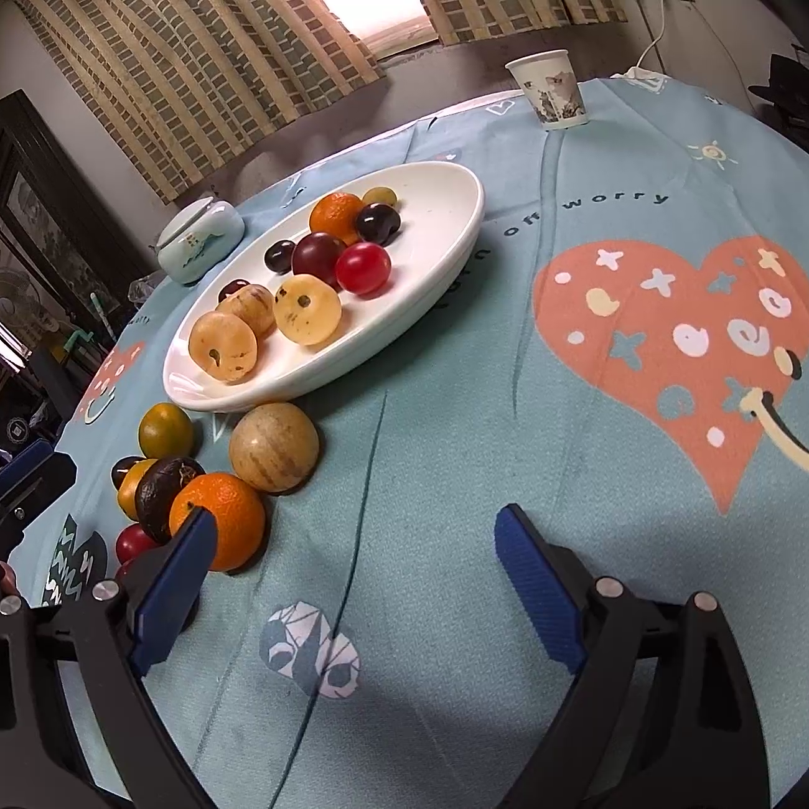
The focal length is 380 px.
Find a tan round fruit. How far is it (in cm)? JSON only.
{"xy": [275, 442], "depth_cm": 15.6}
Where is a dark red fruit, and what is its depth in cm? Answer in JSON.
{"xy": [379, 220], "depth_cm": 24.1}
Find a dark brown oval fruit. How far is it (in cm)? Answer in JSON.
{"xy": [168, 476], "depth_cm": 16.6}
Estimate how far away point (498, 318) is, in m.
0.164
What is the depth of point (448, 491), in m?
0.131
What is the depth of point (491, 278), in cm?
18.4
